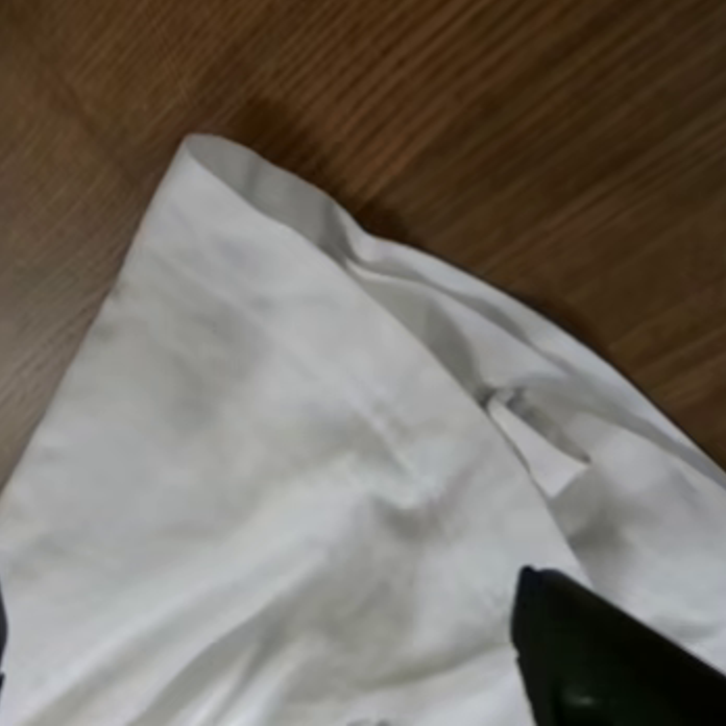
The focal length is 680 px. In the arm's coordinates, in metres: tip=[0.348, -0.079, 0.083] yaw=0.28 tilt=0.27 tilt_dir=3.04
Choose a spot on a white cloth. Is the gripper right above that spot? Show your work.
White cloth: at (336, 441)
Going straight down, the gripper lands at: (364, 367)
Error right in the image ≈ -0.006 m
Error up in the image ≈ -0.021 m
Image right, in the arm's axes = (cos(yaw), sin(yaw)) = (cos(0.28), sin(0.28)) = (0.961, 0.276)
Image up, in the arm's axes = (-sin(yaw), cos(yaw)) = (-0.276, 0.961)
Move = error right × image right + error up × image up = -0.006 × (0.961, 0.276) + (-0.021) × (-0.276, 0.961) = (0.000, -0.022) m
Goal = tip + move = (0.348, -0.079) + (0.000, -0.022) = (0.348, -0.101) m
Distance to move = √(0.000² + (-0.022)²) = 0.022 m
Lined up (within 0.02 m)? 0.022 ≥ 0.02, so no
